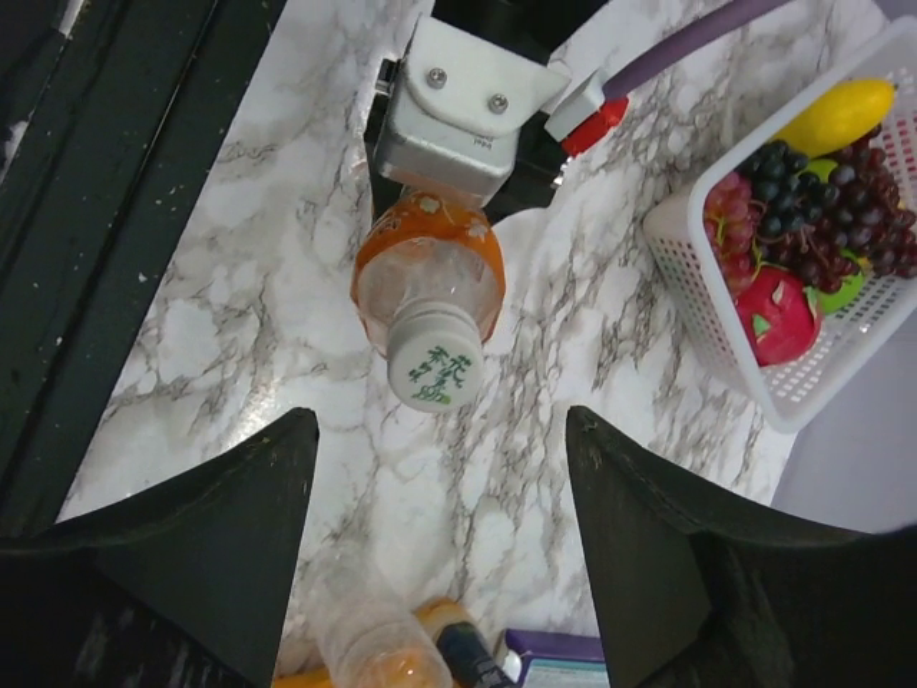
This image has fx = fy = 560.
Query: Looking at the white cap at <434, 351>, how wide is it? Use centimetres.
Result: 2.9 centimeters
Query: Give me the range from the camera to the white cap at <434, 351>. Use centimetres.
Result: 17.3 centimeters
